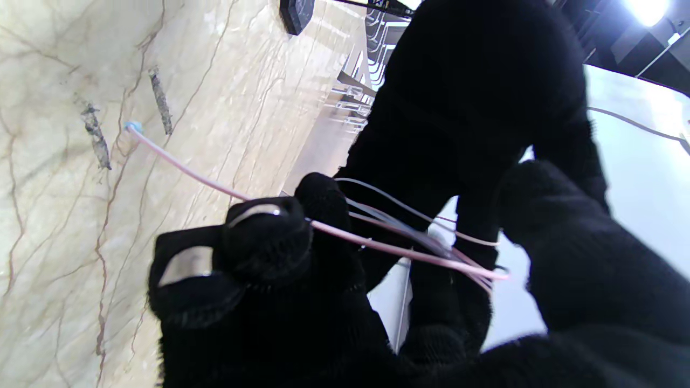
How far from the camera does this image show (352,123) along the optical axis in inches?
31.31

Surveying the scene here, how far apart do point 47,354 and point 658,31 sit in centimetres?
277.0

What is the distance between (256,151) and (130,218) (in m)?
0.21

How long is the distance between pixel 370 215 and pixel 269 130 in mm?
311

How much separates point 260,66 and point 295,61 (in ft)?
0.38

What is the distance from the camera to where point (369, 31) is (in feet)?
3.48

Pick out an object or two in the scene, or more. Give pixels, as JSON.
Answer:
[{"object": "cable", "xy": [216, 186]}]

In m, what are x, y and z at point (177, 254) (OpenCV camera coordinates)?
(-0.038, 0.014, 0.066)

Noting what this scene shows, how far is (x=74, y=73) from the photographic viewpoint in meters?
0.15

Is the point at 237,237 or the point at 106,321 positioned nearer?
the point at 237,237

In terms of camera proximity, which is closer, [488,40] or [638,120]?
[488,40]

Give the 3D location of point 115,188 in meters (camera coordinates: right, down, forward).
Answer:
(-0.153, -0.003, 0.194)

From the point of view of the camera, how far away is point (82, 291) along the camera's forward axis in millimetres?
191

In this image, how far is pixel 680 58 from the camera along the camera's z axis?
1610 mm

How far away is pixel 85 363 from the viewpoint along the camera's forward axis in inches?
8.30

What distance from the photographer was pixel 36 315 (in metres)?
0.17

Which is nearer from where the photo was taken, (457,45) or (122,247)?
(457,45)

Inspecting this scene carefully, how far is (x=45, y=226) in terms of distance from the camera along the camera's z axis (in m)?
0.16
